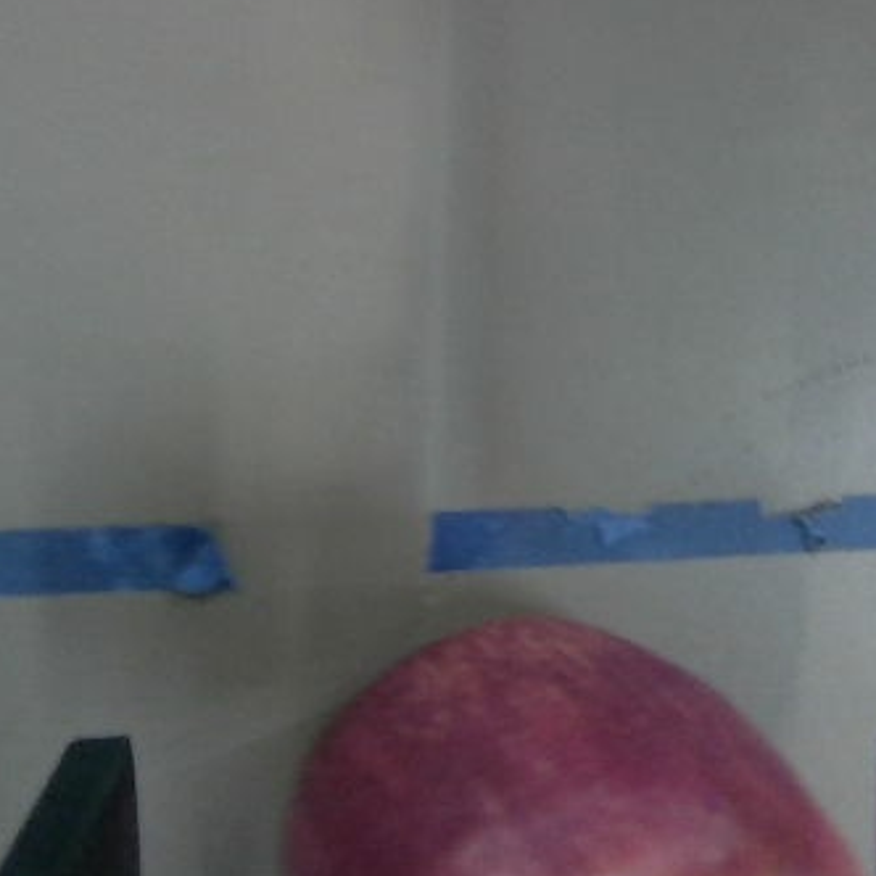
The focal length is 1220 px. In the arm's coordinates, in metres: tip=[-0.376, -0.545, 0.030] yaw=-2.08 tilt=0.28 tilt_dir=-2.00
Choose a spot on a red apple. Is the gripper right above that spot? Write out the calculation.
Red apple: at (536, 790)
Spot straight below the gripper: (500, 760)
Error right in the image ~ 0.002 m
Error up in the image ~ 0.000 m
Image right, in the arm's axes = (cos(yaw), sin(yaw)) = (cos(-2.08), sin(-2.08)) = (-0.487, -0.873)
Image up, in the arm's axes = (-sin(yaw), cos(yaw)) = (0.873, -0.487)
Move = error right * image right + error up * image up = 0.002 * (-0.487, -0.873) + 0.000 * (0.873, -0.487) = (-0.001, -0.002) m
Goal = tip + move = (-0.376, -0.545) + (-0.001, -0.002) = (-0.377, -0.547) m
Distance to move = sqrt((-0.001)**2 + (-0.002)**2) = 0.002 m
Lined up (within 0.02 m)? 0.002 < 0.02, so yes
